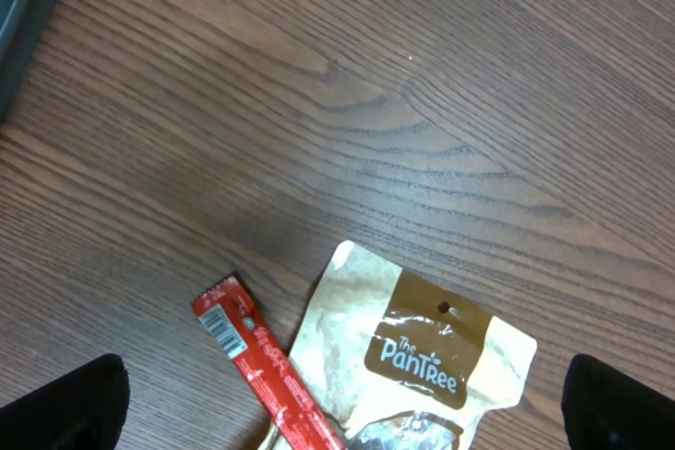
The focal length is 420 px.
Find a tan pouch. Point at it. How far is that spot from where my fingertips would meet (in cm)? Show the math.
Where the fingertips would meet: pixel (334, 378), depth ≈ 9.5 cm
Tan pouch: pixel (409, 362), depth ≈ 25.2 cm
Ahead = object depth − fingertip depth = 25.2 − 9.5 = 15.7 cm
Right of the fingertips ≈ 4.4 cm
Down from the fingertips ≈ 4.6 cm
Straight-line distance = √(ahead² + right² + down²) = √(15.7² + 4.4² + 4.6²) = 16.9 cm
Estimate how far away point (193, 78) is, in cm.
24.0
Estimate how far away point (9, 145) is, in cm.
23.4
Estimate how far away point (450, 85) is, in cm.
25.7
